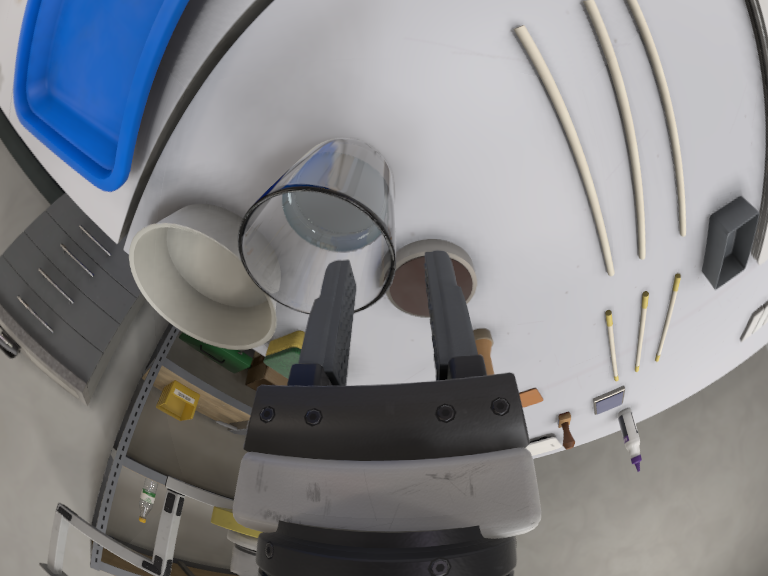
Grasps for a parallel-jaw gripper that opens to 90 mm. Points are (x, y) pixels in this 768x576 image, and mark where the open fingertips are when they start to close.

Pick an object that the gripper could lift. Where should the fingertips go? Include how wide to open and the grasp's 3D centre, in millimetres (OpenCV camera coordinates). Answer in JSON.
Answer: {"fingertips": [[569, 183], [599, 167]], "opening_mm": 30, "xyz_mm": [153, -85, 176]}

